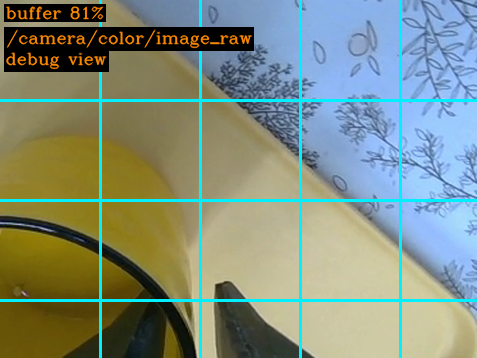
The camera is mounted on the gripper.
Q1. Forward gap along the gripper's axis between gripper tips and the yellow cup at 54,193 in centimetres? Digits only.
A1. 0.7

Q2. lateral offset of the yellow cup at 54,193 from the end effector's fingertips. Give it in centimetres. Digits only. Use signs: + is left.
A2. 3.4

